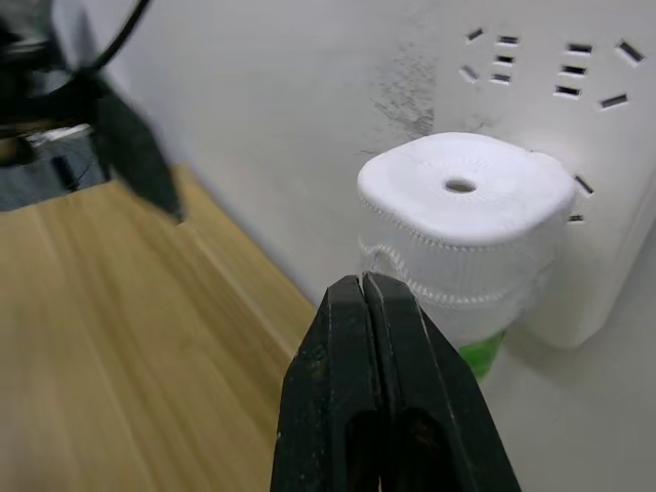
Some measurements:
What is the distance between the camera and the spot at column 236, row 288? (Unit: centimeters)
42 centimeters or so.
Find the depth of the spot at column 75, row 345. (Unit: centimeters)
I'd say 36 centimeters.
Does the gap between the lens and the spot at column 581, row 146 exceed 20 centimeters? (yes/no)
no
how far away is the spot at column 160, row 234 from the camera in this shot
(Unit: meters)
Around 0.48 meters.
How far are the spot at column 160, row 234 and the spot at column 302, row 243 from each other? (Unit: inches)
Close to 8 inches.
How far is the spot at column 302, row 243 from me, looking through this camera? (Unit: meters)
About 0.40 meters.
